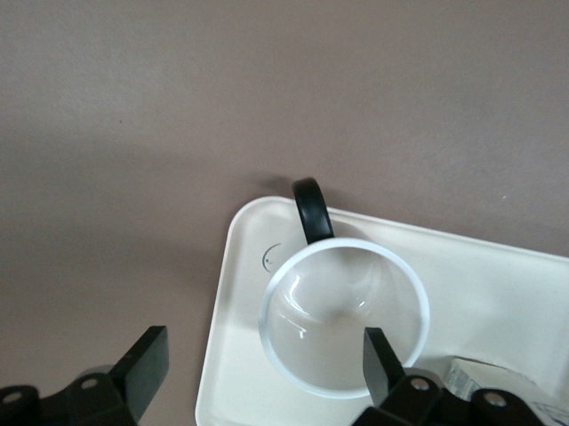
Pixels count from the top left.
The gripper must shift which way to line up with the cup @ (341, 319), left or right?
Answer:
right
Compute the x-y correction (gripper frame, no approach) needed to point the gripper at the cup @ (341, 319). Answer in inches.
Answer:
2.1 right; 1.2 down
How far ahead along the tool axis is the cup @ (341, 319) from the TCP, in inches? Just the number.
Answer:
4.4
